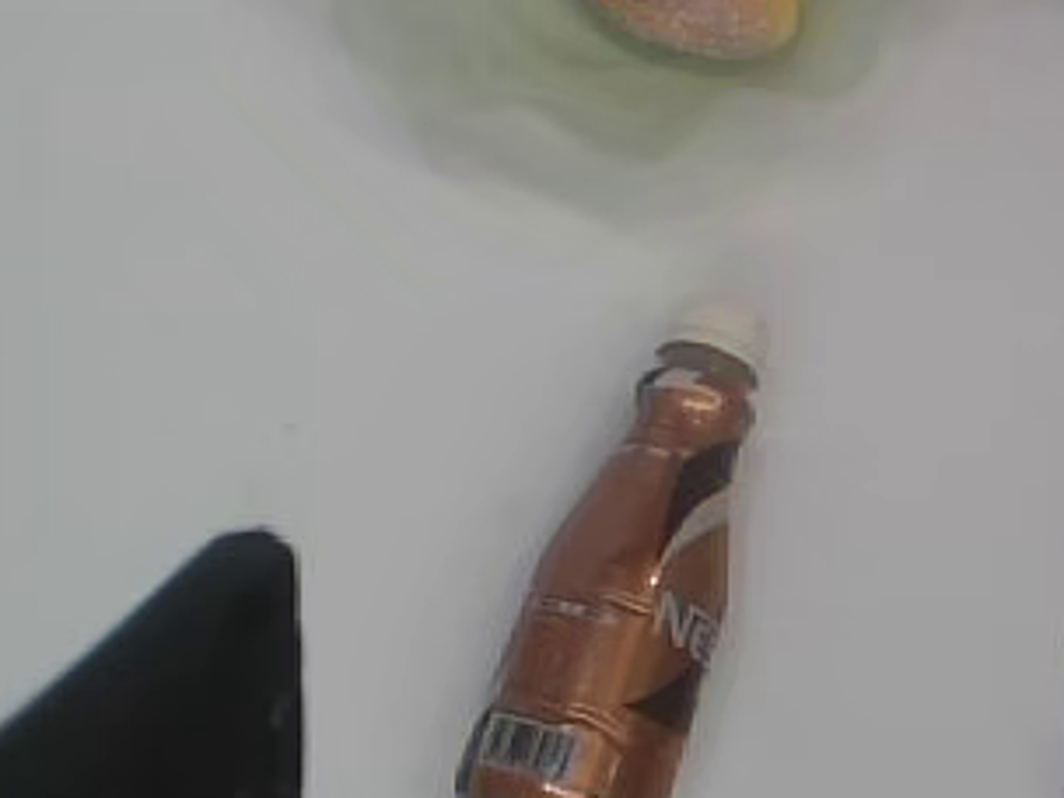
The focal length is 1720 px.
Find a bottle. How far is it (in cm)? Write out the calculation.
Pixel: (572, 754)
Edges: (547, 548), (723, 606)
Span in pixels = sqrt((723 - 547)^2 + (606 - 548)^2) = 185 px
Real span ≈ 5.3 cm
Distance from the camera = focal length * real span / span in pixels = 1720 * 5.3 / 185 = 49.3 cm
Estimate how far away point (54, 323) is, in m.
0.56
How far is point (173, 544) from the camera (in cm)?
53.1
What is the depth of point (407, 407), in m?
0.55
